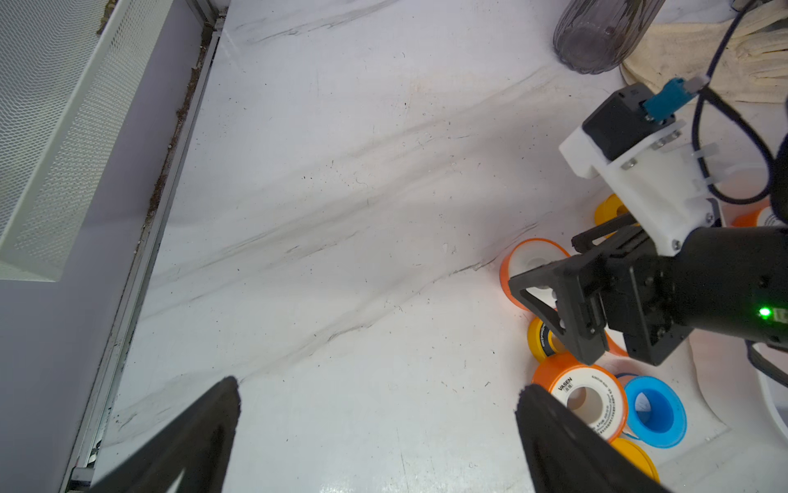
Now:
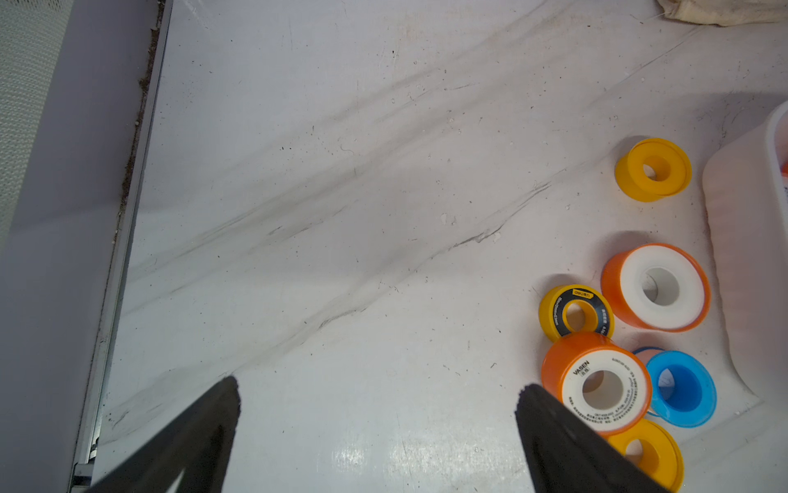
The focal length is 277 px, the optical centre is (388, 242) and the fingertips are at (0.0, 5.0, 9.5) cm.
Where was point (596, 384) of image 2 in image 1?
[579, 403]
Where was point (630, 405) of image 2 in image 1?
[609, 420]
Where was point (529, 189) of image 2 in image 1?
[520, 226]
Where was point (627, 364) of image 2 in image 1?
[605, 381]
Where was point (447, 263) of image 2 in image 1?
[448, 288]
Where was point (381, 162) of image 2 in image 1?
[391, 195]
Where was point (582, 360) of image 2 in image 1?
[565, 376]
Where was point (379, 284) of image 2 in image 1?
[385, 303]
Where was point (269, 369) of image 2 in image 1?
[277, 378]
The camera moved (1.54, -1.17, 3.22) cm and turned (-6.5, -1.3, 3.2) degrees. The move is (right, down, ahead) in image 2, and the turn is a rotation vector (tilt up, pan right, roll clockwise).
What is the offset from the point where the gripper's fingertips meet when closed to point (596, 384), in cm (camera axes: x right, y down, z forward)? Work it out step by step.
Match in image 1: (579, 403)
Lens distortion: small
With the camera's turn undone = (579, 403) rotated by (6.5, 1.3, -3.2) degrees = (585, 355)
Shift in y = 355 - 384 = -29 px
Pixels from centre = 355 - 242 = 113 px
Depth = (focal length * move down - pixels from centre * move ahead) / shift = (277 * (-1.17) - 113 * 3.22) / (-29) = (-324.09 - 363.86) / (-29) = -687.95 / (-29) = 23.7 cm
Right of the camera ~ 17.9 cm
Down from the camera ~ 11.4 cm
Offset = (right, down, depth) - fingertips = (17.9, 11.4, 23.7) - (0.0, 5.0, 9.5) = (17.9, 6.4, 14.2) cm
Between the fingers? no
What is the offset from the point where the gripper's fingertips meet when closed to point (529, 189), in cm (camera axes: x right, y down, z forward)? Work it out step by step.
Match in image 1: (520, 226)
Lens distortion: small
With the camera's turn undone = (520, 226) rotated by (6.5, 1.3, -3.2) degrees = (528, 186)
Shift in y = 186 - 189 = -3 px, too small to triangulate
Depth ~ 28.7 cm
Right of the camera ~ 14.7 cm
Down from the camera ~ -5.2 cm
Offset = (right, down, depth) - fingertips = (14.7, -5.2, 28.7) - (0.0, 5.0, 9.5) = (14.7, -10.2, 19.2) cm
Between the fingers? no
